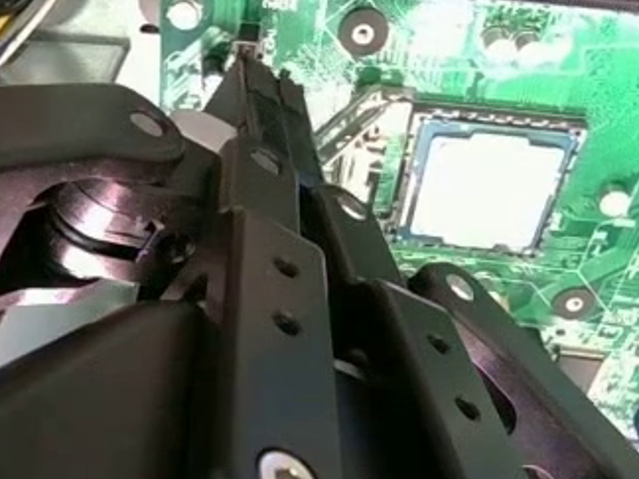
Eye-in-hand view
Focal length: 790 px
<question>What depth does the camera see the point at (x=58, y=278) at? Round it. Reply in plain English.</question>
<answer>12 centimetres, roughly.</answer>
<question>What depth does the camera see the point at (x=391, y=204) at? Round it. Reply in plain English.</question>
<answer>22 centimetres, roughly.</answer>
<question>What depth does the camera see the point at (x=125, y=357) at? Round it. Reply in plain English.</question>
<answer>8 centimetres, roughly.</answer>
